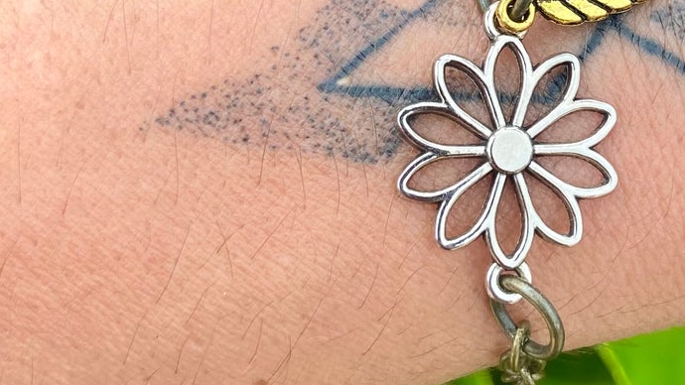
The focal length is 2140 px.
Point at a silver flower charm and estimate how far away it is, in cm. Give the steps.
Location: (507, 152)
Opposite edges: (492, 42), (523, 261)
Size in the image = sqrt((523 - 492)^2 + (261 - 42)^2) = 221 px
Physical size: about 2.1 cm
Distance = focal length * physical size / size in the image = 2140 * 2.1 / 221 = 20.3 cm
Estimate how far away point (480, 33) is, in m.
0.208
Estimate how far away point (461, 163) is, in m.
0.205
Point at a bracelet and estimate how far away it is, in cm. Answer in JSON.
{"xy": [521, 108], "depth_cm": 20.4}
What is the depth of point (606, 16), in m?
0.209
